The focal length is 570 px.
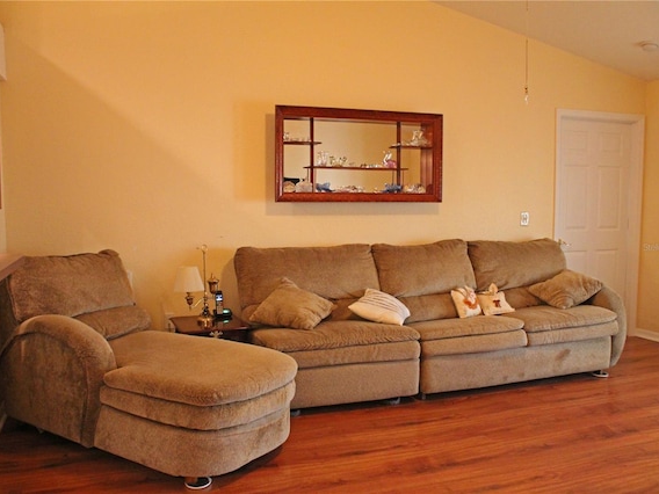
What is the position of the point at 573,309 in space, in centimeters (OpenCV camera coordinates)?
(175, 45, 414)

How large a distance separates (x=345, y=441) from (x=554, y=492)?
1.03 metres

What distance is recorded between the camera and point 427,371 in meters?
3.62

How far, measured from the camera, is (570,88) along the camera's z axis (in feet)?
16.5

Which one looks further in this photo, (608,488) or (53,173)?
(53,173)

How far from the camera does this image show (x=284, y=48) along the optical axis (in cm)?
413

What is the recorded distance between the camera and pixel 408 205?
4547 millimetres

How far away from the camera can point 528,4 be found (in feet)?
13.9

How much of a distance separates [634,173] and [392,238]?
2.56 m

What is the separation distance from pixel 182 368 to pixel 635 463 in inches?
88.1

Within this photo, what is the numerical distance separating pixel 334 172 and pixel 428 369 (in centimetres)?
156

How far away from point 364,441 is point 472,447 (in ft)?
1.84

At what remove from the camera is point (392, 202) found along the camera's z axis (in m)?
4.41

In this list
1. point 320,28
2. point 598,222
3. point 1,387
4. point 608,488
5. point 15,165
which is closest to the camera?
point 608,488

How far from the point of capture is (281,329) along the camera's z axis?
343 centimetres

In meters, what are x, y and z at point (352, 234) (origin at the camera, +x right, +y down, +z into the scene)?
(0.17, -0.09, 4.39)

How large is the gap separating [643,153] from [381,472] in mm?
4213

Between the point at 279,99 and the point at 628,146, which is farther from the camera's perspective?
the point at 628,146

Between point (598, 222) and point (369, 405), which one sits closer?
point (369, 405)

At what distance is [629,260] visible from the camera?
544 cm

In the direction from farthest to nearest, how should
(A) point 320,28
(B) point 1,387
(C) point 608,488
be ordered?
(A) point 320,28
(B) point 1,387
(C) point 608,488

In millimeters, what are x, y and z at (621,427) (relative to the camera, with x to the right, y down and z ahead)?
(1645, 1018, 3261)

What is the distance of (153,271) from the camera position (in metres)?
3.91
